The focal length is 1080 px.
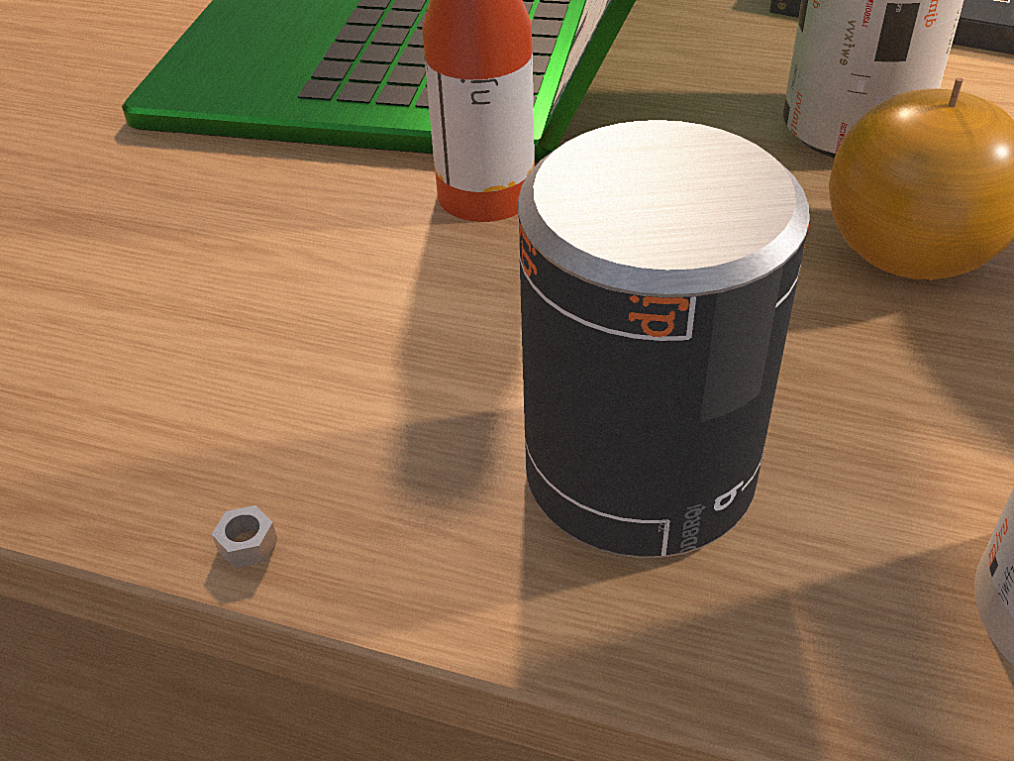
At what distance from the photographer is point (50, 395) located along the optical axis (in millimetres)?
385

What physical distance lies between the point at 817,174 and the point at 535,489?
0.728 ft

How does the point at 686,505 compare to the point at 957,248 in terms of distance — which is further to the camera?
the point at 957,248

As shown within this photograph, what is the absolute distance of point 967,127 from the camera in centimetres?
37.3

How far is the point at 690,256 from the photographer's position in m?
0.254

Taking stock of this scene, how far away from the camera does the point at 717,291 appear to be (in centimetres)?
25.2

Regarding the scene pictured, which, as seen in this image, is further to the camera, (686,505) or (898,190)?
(898,190)

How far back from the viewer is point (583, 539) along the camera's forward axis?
0.325 meters

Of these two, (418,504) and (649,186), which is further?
(418,504)

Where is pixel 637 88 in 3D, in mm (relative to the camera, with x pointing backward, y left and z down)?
(-527, -64, -142)

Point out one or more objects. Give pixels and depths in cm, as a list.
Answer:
- nut (241, 525): 33.6 cm

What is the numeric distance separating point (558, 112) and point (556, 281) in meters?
0.216

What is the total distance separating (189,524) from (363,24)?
1.039 ft

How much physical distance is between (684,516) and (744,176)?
97 millimetres

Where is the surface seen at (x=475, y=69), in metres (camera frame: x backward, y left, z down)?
(-0.404, 0.012, -0.116)

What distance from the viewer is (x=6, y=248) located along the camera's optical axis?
17.70 inches

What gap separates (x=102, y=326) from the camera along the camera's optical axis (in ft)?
1.351

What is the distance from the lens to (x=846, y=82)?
447 mm
